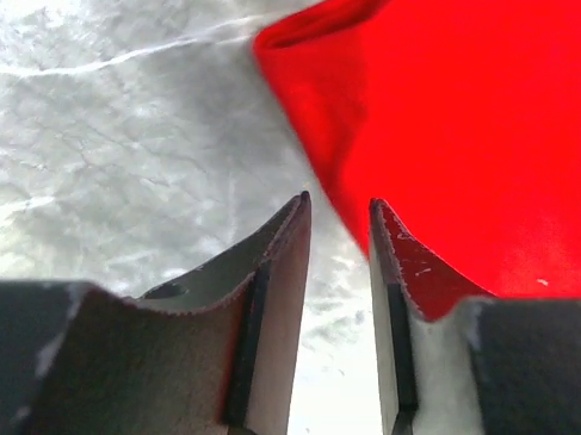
The distance from the fingertips to the red cloth at (530, 84) is 3.3 in.
